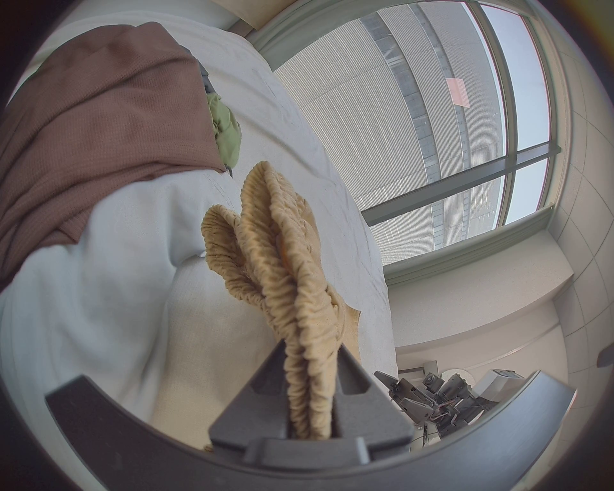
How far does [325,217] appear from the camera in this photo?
1.605 feet

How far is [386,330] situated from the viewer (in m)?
0.82

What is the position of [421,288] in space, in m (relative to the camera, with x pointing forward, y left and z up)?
(1.764, -1.403, -0.518)

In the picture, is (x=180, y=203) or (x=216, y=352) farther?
(x=216, y=352)

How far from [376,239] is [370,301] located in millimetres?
1127

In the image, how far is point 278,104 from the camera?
494mm

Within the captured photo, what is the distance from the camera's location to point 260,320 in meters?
0.19

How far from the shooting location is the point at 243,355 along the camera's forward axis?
15.6cm

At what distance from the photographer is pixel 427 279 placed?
1.76 metres

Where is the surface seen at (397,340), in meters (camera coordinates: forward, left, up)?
(1.632, -1.052, -1.105)

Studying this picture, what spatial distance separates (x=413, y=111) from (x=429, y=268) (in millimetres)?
1609

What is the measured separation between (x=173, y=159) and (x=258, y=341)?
0.21 m

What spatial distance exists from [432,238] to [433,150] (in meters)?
0.96

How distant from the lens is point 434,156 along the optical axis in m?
1.02

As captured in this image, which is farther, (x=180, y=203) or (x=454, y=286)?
(x=454, y=286)

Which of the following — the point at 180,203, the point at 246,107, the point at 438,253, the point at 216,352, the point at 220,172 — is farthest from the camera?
the point at 438,253

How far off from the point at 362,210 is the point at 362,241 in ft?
2.31

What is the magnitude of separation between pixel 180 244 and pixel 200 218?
2.7 cm

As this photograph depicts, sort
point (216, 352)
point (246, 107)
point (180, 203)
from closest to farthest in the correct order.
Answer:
point (180, 203)
point (216, 352)
point (246, 107)

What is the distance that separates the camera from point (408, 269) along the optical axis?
168.9cm

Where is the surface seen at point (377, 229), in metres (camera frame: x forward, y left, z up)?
(1.542, -0.684, 0.167)

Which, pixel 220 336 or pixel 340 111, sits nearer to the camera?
pixel 220 336

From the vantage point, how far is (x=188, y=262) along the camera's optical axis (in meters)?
0.14
